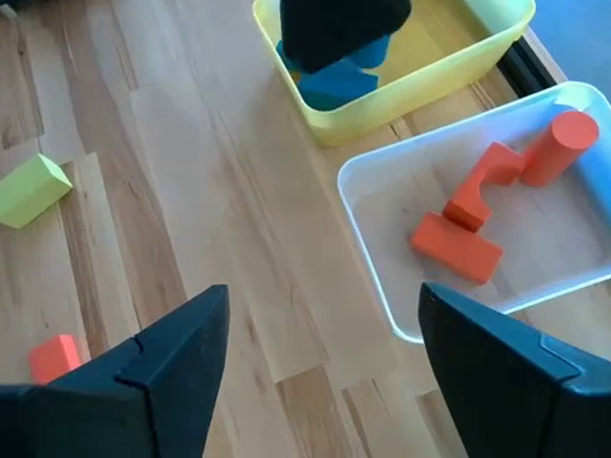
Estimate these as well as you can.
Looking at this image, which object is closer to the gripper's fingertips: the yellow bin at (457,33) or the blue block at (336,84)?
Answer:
blue block
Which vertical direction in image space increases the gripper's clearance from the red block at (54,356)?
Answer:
up
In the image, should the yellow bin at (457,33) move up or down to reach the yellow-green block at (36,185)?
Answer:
down
